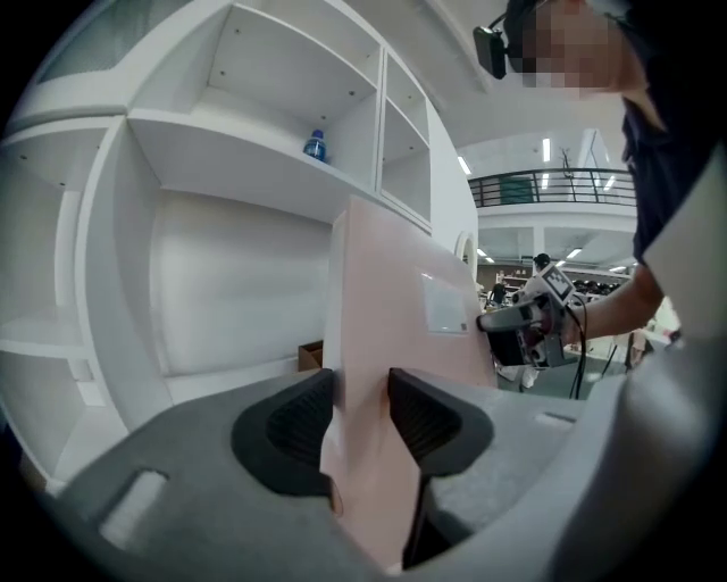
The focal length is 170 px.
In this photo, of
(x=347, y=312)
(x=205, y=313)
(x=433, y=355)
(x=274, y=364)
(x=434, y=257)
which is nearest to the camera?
(x=347, y=312)

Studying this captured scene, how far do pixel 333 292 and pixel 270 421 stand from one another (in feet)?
0.289

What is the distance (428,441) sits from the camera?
65 millimetres

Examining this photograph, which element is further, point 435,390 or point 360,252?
point 360,252

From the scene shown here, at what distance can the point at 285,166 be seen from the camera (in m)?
0.205

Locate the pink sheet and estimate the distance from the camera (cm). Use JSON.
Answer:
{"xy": [398, 341], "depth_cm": 12.7}

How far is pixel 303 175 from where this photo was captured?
0.772ft

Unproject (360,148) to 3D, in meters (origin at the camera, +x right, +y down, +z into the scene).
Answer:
(-0.008, -0.314, 0.323)

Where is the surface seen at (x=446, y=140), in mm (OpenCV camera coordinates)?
(777, -1386, 1219)

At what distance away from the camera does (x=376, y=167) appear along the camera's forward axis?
1.043ft

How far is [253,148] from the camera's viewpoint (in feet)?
0.515

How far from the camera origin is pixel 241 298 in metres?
0.398

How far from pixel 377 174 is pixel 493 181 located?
4.914 meters

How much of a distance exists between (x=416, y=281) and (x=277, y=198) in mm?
337

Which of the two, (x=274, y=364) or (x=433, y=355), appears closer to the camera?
(x=433, y=355)

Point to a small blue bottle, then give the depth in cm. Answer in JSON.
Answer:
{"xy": [315, 146], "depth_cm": 37.1}

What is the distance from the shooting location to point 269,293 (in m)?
0.453

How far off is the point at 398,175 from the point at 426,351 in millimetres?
665

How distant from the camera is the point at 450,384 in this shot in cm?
7.9
